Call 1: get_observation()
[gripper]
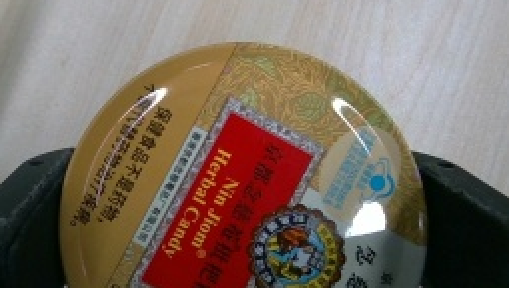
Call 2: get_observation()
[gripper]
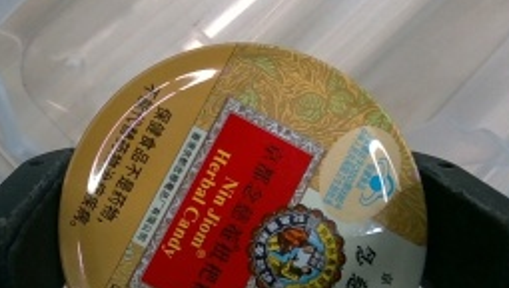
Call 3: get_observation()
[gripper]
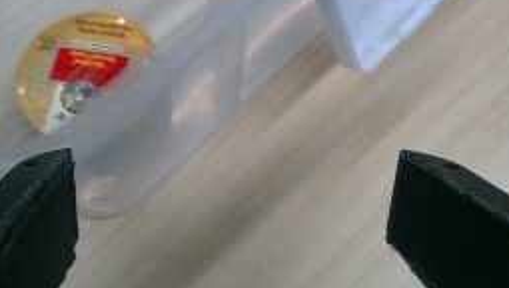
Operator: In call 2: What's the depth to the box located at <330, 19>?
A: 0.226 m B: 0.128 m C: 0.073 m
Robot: A
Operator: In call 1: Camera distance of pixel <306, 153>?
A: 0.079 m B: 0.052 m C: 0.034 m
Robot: A
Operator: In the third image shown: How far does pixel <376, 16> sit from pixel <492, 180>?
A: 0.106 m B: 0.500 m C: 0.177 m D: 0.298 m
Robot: A
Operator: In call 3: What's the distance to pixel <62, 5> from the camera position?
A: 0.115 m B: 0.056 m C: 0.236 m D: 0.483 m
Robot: C
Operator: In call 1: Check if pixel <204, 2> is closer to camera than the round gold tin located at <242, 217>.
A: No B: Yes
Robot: A
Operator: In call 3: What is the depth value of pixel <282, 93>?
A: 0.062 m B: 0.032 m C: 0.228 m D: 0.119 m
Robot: C
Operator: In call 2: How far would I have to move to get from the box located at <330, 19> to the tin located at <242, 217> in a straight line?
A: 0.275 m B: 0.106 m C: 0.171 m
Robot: C
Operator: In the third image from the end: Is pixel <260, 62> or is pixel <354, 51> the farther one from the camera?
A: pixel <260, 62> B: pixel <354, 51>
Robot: B
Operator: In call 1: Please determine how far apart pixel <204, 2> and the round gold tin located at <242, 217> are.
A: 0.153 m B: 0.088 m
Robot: B
